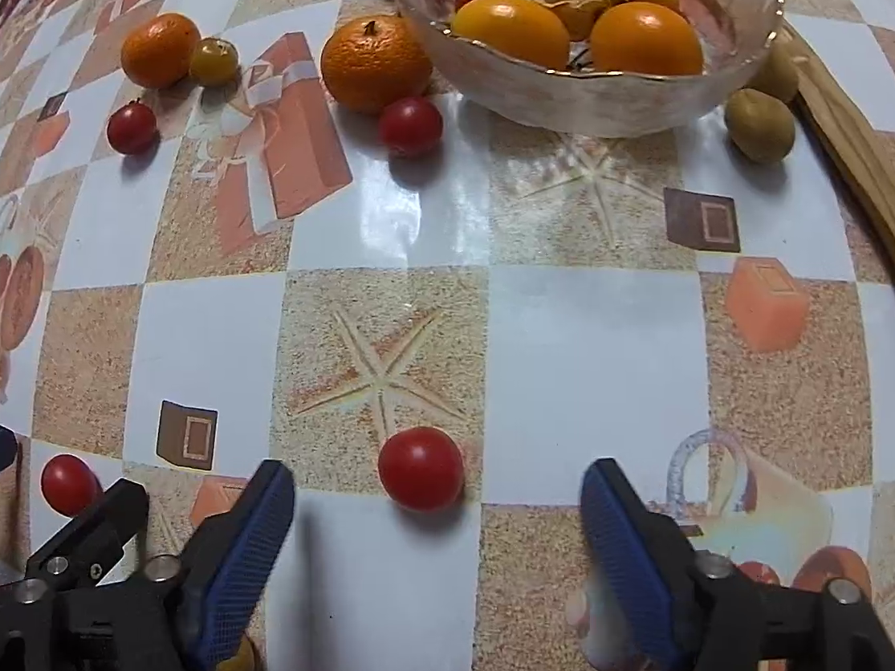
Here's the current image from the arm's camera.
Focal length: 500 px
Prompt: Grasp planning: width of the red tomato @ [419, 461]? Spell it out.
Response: Two centimetres.

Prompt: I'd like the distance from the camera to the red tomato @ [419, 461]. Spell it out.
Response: Eleven centimetres.

